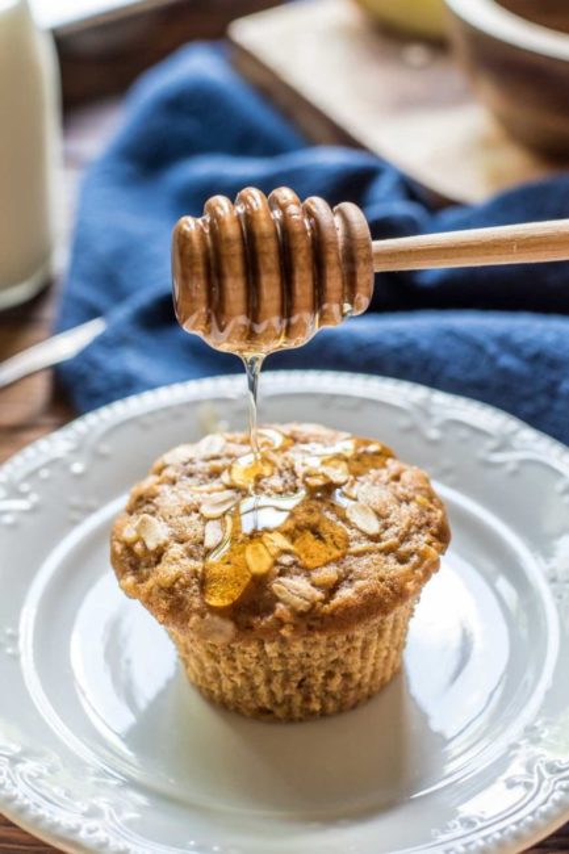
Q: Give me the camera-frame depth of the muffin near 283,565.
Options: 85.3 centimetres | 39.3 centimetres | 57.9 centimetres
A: 39.3 centimetres
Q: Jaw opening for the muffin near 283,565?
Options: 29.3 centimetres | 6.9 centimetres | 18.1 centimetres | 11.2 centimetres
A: 6.9 centimetres
